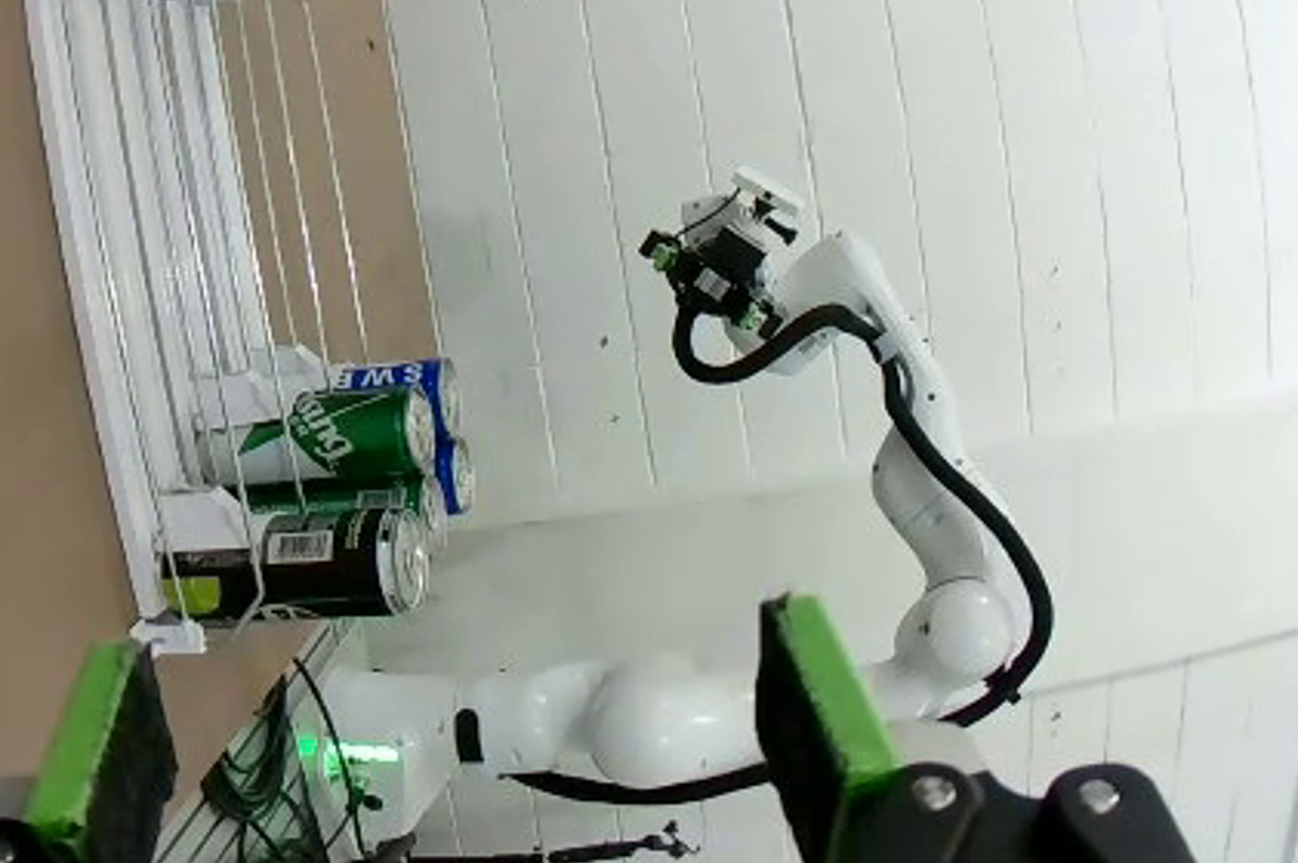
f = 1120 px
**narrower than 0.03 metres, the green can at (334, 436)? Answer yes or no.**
No

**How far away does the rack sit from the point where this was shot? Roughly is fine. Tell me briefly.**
The range from the camera to the rack is 0.68 metres.

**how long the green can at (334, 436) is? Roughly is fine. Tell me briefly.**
In real life, the green can at (334, 436) is about 0.14 metres long.

